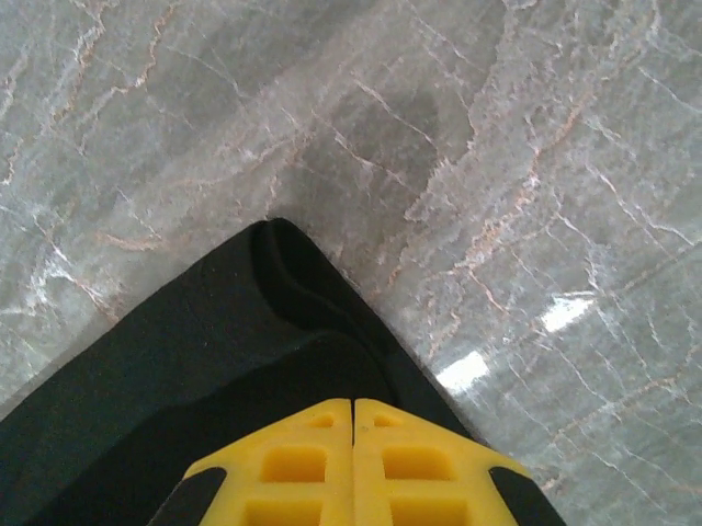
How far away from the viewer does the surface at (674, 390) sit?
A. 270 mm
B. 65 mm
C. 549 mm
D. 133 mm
D. 133 mm
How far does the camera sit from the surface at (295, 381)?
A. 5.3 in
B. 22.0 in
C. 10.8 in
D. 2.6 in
A. 5.3 in
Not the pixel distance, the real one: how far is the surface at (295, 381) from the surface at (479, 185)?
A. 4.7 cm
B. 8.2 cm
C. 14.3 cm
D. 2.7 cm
B. 8.2 cm
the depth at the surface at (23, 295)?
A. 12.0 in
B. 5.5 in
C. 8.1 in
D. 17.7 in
B. 5.5 in
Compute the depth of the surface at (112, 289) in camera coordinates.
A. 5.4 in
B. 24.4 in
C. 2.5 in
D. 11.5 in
A. 5.4 in
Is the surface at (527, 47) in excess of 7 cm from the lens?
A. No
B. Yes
B. Yes
